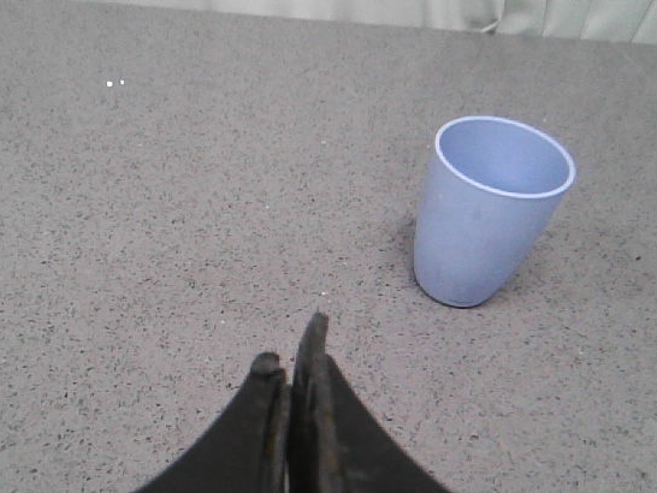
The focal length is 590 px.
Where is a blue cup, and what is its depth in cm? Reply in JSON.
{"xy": [480, 235], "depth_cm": 33.3}
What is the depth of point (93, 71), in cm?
56.7
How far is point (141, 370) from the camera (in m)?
0.33
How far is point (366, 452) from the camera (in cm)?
8.2
